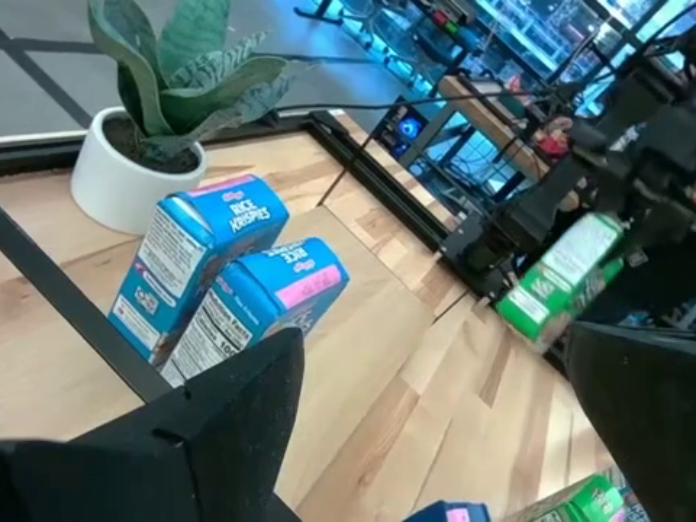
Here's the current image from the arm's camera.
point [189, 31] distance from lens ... 16 inches
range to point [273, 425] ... 3 inches
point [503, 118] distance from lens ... 80 inches
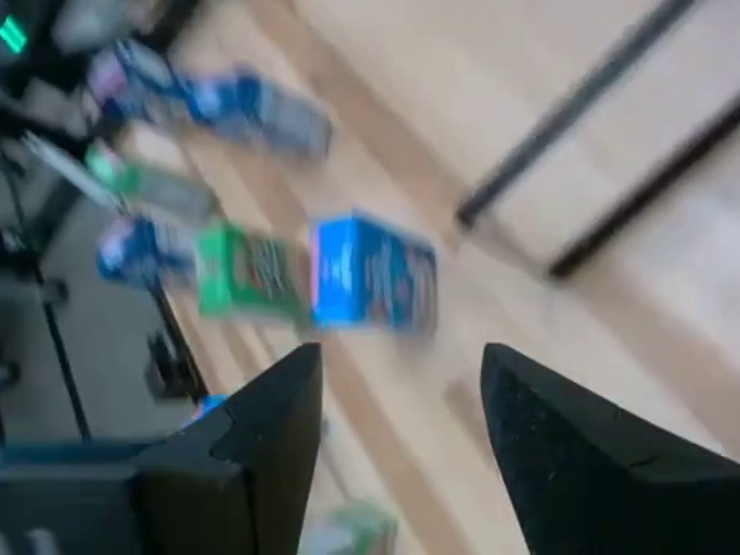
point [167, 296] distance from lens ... 25 inches
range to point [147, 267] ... 20 inches
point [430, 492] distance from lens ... 16 inches
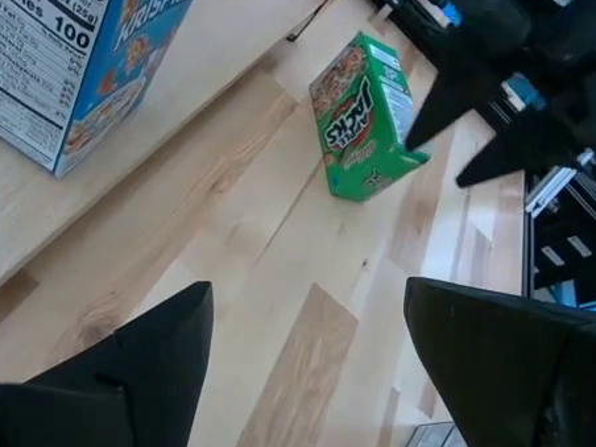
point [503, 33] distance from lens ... 9 inches
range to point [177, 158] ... 11 inches
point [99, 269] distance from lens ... 9 inches
